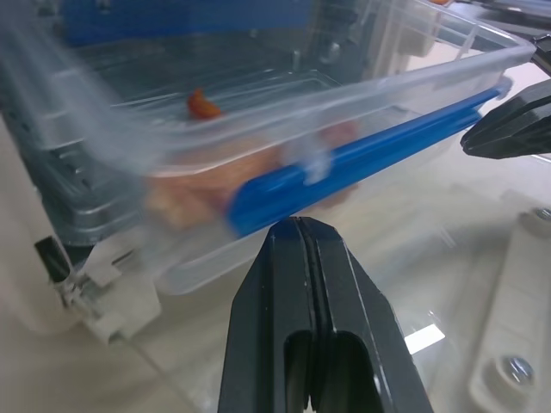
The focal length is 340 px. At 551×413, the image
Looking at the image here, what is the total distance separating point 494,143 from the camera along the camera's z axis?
0.200m

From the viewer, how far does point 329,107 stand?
0.096m

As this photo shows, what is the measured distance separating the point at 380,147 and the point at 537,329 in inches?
4.64

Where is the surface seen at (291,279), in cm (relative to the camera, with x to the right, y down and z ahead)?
(0.3, 1.4, 6.6)

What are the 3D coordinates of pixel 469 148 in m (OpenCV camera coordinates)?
(0.124, -0.038, 0.215)

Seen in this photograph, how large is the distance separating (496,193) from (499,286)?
0.087 meters

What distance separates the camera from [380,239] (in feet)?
0.652

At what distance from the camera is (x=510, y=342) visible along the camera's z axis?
146 millimetres

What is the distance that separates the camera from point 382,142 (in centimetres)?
11.9

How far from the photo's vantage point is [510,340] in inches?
5.79

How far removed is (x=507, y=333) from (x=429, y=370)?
0.149 ft

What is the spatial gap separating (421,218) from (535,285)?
68 millimetres

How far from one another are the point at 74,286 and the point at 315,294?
89 millimetres

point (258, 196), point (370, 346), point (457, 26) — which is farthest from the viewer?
point (457, 26)

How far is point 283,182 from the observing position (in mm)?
92

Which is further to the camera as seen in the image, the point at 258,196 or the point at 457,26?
the point at 457,26

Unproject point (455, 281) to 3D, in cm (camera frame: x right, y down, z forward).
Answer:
(9.5, 3.9, 17.7)

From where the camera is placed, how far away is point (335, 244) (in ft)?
0.251

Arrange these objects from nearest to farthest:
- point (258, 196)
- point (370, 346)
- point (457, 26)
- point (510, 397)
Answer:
point (370, 346) → point (258, 196) → point (510, 397) → point (457, 26)

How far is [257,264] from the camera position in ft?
0.248

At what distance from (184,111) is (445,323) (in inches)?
7.28

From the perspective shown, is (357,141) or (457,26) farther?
(457,26)

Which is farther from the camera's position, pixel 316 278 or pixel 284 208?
pixel 284 208
